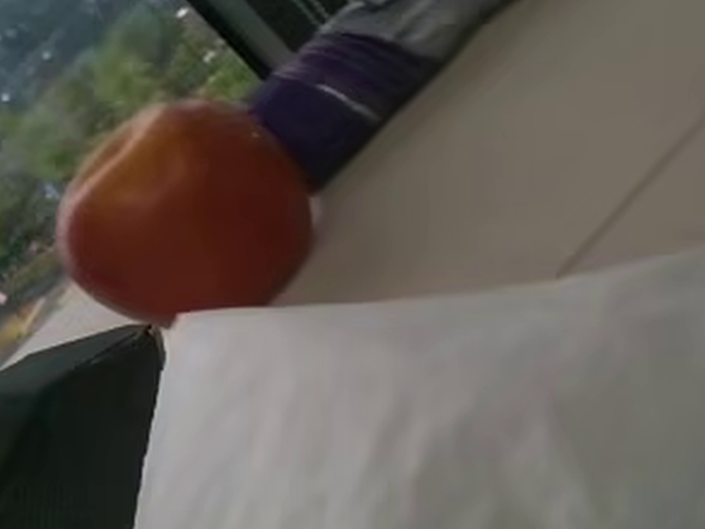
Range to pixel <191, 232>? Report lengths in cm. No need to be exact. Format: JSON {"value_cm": 33}
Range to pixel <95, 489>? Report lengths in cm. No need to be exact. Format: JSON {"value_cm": 8}
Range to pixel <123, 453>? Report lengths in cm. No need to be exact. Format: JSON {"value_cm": 9}
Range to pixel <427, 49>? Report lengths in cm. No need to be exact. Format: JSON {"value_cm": 39}
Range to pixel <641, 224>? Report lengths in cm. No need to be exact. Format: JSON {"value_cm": 22}
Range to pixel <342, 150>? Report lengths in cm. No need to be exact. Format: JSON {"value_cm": 40}
